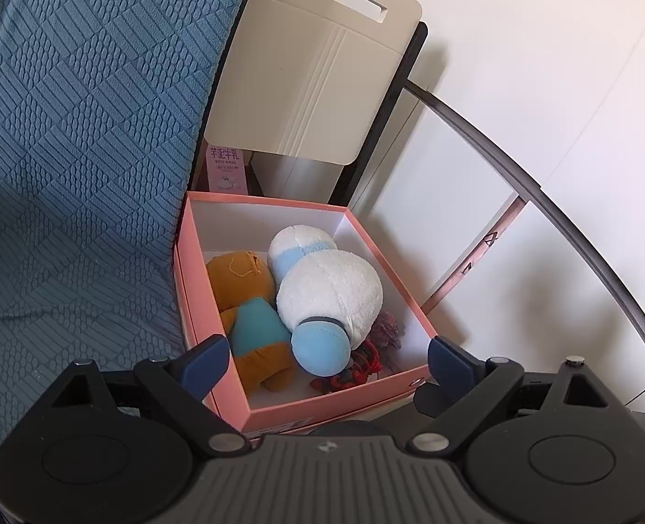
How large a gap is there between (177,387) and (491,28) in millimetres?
793

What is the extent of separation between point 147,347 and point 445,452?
47.7cm

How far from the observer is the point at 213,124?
0.475 meters

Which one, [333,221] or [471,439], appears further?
[333,221]

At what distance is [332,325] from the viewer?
43.6 centimetres

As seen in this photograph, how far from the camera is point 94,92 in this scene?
0.338 metres

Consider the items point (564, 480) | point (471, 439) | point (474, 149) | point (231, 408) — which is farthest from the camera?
point (474, 149)

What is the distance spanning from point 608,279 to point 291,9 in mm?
605

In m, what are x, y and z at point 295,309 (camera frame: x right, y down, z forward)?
(-0.036, 0.062, 0.458)

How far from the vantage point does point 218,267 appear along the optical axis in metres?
0.481

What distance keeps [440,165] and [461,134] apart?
3.06 inches

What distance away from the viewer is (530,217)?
1.641 feet

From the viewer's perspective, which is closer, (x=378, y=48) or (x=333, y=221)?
(x=378, y=48)

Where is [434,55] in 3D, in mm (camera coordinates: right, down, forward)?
(250, -472, 668)

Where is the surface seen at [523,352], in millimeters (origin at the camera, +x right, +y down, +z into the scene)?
(334, 149, 501)

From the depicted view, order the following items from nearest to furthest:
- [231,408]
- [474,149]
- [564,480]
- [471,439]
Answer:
[564,480]
[471,439]
[231,408]
[474,149]

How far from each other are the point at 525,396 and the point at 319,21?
0.527 m

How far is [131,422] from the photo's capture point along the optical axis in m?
0.063

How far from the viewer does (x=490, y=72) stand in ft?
1.836

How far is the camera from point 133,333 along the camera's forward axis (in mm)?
446

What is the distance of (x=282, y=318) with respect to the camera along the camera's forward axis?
47.4cm

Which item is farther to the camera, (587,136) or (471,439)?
(587,136)

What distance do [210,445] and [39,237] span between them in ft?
1.798
